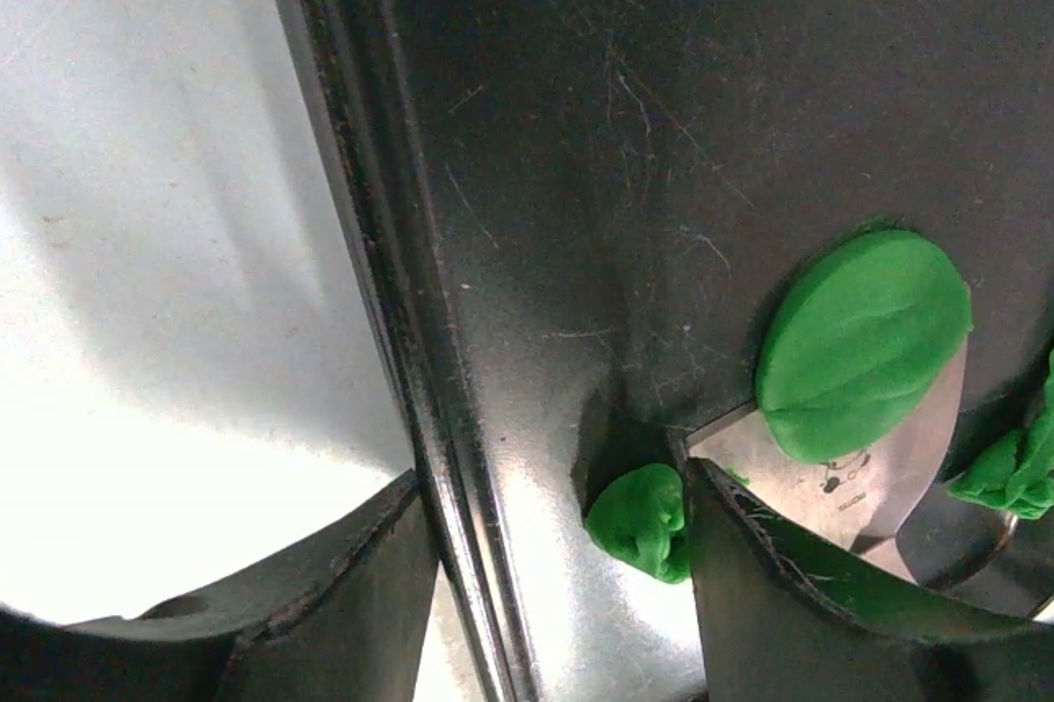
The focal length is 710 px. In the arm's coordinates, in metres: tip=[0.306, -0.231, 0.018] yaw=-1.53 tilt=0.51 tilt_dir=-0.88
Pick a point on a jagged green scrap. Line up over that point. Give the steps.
Jagged green scrap: at (1044, 427)
Where the gripper would land: (541, 444)
Gap right in the picture: about 0.178 m
Gap up in the picture: about -0.044 m (measured in the arm's xy plane; from this camera angle, the point appears above the landing spot)
Picture right, in the arm's axes = (cos(yaw), sin(yaw)) = (cos(-1.53), sin(-1.53)) = (0.041, -0.999)
Picture up, in the arm's axes = (-sin(yaw), cos(yaw)) = (0.999, 0.041)
Move = gap right * picture right + gap up * picture up = 0.178 * (0.041, -0.999) + (-0.044) * (0.999, 0.041) = (-0.037, -0.180) m
Target = tip + move = (0.306, -0.231) + (-0.037, -0.180) = (0.269, -0.411) m
Distance to move = sqrt((-0.037)^2 + (-0.180)^2) = 0.184 m
Lined up already (within 0.02 m)? 0.184 >= 0.02, so no
